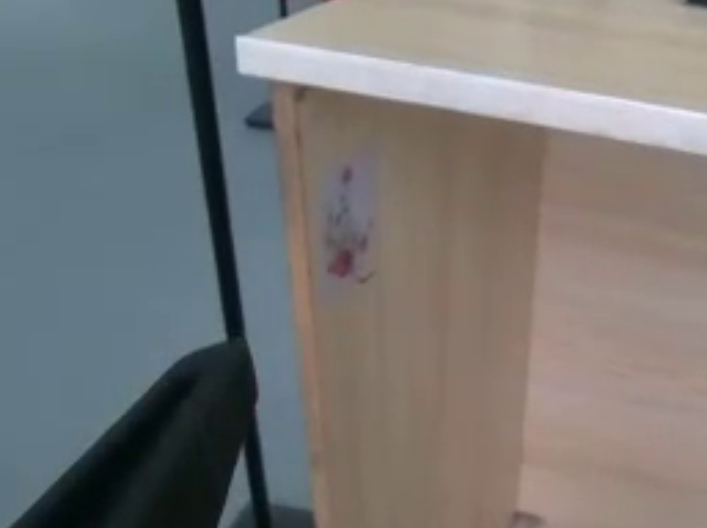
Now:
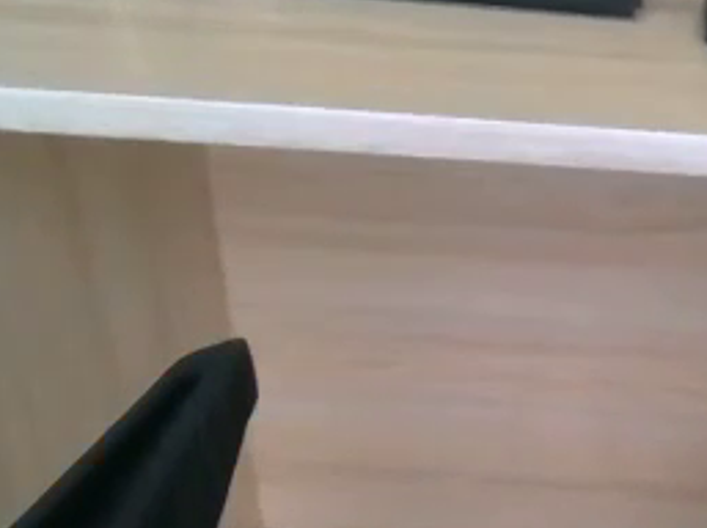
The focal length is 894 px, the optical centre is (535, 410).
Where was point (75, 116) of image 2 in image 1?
[532, 106]
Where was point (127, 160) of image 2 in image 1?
[494, 149]
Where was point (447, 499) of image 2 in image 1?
[701, 517]
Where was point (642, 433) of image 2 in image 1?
out of view
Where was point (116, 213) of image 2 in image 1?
[477, 196]
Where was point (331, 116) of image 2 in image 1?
out of view
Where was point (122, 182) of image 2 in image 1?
[486, 169]
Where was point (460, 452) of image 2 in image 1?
out of view
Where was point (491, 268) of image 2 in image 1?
out of view
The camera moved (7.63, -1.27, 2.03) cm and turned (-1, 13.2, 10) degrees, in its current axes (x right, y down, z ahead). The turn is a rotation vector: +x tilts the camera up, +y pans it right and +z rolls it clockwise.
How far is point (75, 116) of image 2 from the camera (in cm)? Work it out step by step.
In image 1: (532, 106)
Lens distortion: small
Corrected for the turn = (532, 106) rotated by (1, -13.2, -10) degrees = (265, 101)
Disparity in x = 265 - 75 = 190 px
Pixels from centre = 265 - 535 = -270 px
Depth = (focal length · move right - pixels from centre · move ahead) / disparity = (894 · 7.63 - (-270) · 2.03) / 190 = (6821.22 - (-548.1)) / 190 = 7369.32 / 190 = 38.8 cm
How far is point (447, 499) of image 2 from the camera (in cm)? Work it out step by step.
In image 1: (701, 517)
Lens distortion: small
Corrected for the turn = (701, 517) rotated by (1, -13.2, -10) degrees = (508, 487)
Disparity in x = 508 - 447 = 61 px
Pixels from centre = 508 - 535 = -27 px
Depth = (focal length · move right - pixels from centre · move ahead) / disparity = (894 · 7.63 - (-27) · 2.03) / 61 = (6821.22 - (-54.81)) / 61 = 6876.03 / 61 = 112.7 cm
